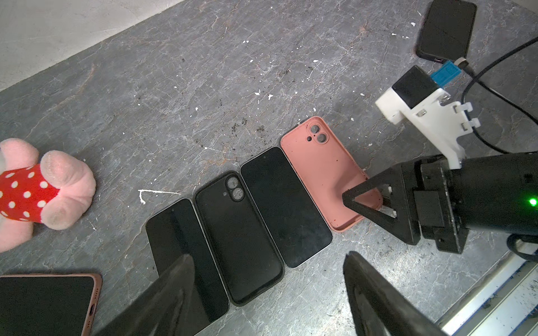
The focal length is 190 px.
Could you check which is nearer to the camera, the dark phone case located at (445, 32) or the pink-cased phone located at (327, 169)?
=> It looks like the pink-cased phone is nearer.
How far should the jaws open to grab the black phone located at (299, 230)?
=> Probably around 7.1 cm.
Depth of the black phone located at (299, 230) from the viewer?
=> Roughly 25.1 cm from the viewpoint.
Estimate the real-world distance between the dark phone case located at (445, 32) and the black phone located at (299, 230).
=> Looks like 42.8 cm.
